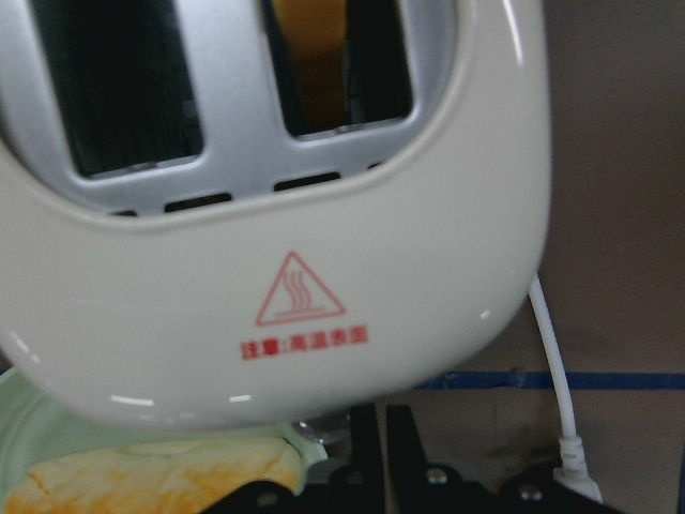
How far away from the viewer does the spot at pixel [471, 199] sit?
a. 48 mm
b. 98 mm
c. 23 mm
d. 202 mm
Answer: b
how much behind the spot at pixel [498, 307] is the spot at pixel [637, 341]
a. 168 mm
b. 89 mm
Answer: a
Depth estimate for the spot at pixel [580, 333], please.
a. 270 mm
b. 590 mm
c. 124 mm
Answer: a
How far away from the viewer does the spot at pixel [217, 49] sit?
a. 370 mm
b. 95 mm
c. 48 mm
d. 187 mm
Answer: b
